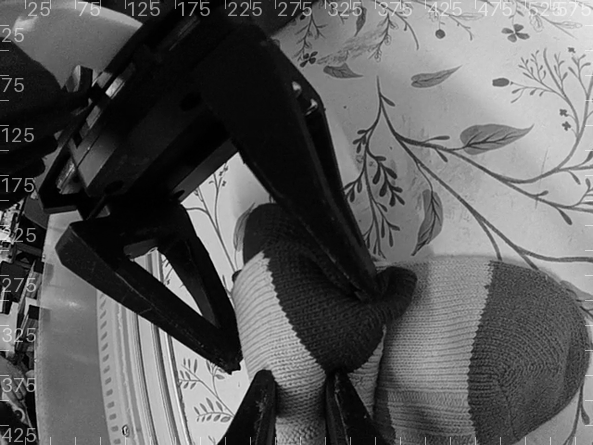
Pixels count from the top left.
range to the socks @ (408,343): 9.4 cm
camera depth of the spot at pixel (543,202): 9.1 cm
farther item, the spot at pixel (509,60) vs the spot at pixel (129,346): the spot at pixel (129,346)
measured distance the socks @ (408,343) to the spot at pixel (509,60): 13.3 cm
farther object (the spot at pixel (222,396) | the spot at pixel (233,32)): the spot at pixel (222,396)
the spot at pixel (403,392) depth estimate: 8.8 cm
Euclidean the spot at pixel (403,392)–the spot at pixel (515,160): 9.5 cm
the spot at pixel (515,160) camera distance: 10.2 cm
